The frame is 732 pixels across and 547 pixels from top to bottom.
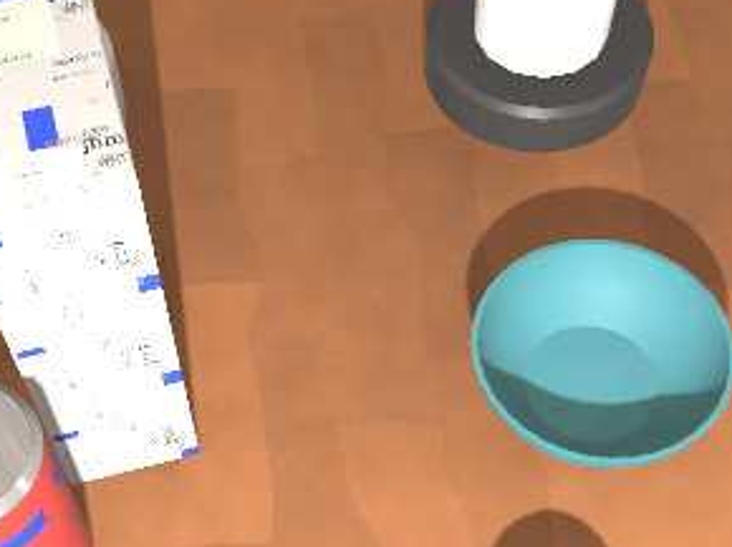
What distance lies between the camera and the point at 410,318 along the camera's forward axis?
666mm

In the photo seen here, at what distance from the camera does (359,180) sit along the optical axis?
715 millimetres

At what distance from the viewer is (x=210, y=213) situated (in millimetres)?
702

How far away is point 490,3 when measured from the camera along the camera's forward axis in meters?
0.69

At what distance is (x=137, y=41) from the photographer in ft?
2.53

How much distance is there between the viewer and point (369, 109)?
0.74 meters

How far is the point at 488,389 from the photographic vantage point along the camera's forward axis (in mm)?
600

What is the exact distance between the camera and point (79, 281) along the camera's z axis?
483 mm
